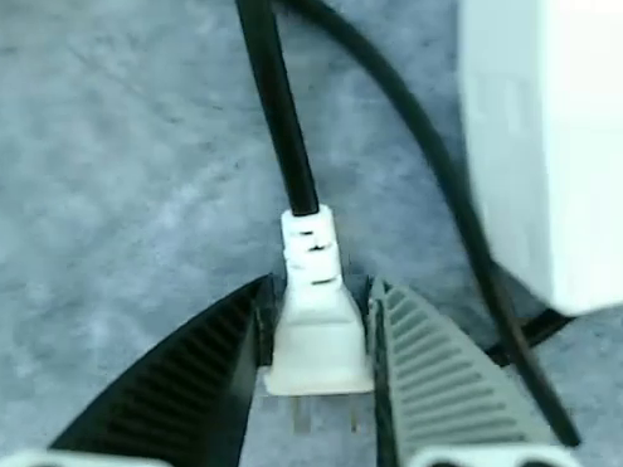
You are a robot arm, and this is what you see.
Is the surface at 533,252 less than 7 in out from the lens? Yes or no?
Yes.
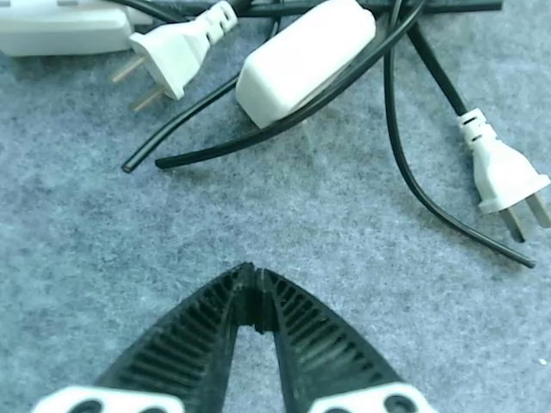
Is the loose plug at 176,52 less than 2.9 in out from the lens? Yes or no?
No.
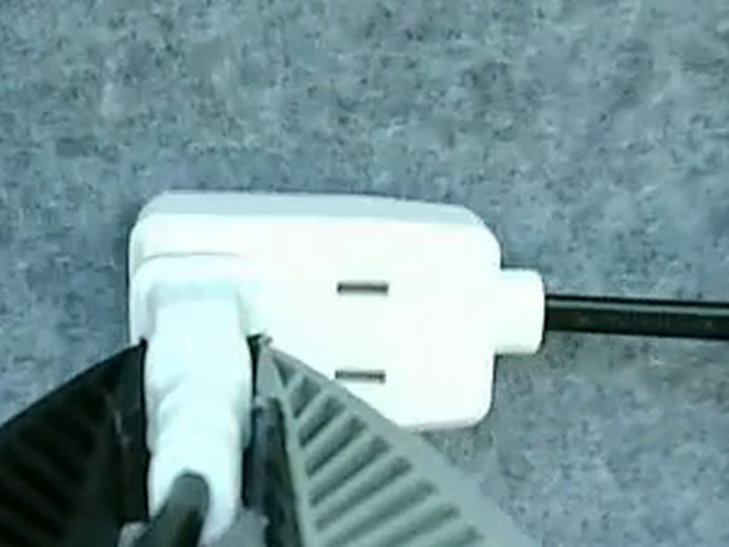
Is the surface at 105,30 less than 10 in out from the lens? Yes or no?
Yes.
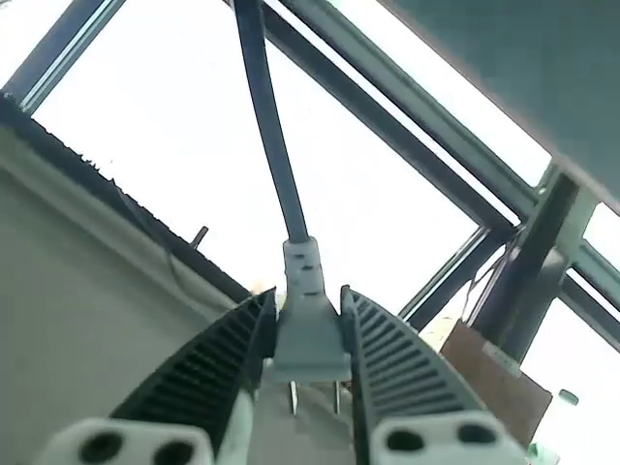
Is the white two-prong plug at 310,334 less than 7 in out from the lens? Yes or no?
Yes.
